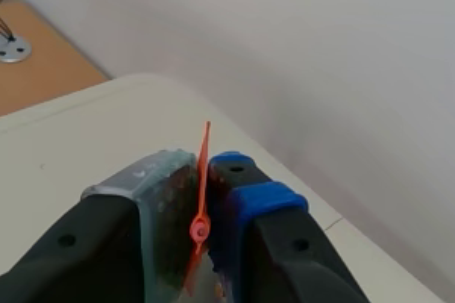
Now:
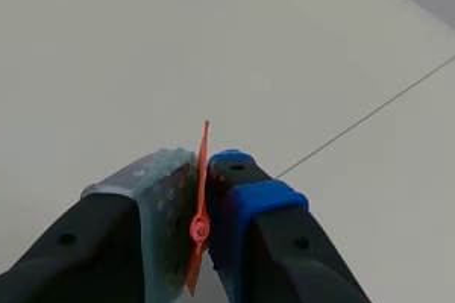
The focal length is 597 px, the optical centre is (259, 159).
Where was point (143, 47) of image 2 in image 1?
hidden
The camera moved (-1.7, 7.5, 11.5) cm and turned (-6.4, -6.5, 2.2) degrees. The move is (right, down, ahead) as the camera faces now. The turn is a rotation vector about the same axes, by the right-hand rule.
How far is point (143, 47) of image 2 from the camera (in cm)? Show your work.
Same point in image 1: hidden, so can't triangulate
Estimated depth ≈ 38.9 cm
